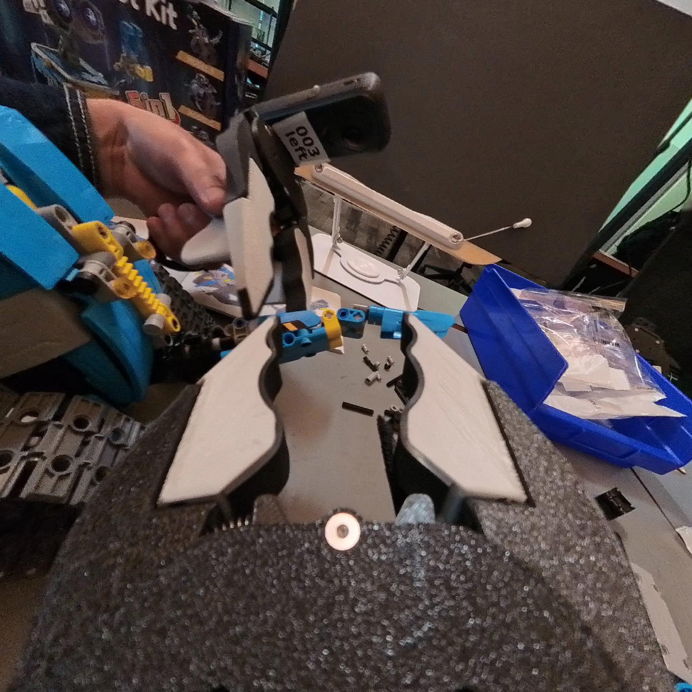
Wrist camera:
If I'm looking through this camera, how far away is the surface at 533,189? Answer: 34.9cm
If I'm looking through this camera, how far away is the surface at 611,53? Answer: 31.5cm
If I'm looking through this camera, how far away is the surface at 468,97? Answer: 33.7cm
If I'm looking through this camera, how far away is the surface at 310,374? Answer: 28.5cm
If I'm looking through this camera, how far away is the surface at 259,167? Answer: 18.3cm
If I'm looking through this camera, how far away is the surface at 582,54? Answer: 31.8cm
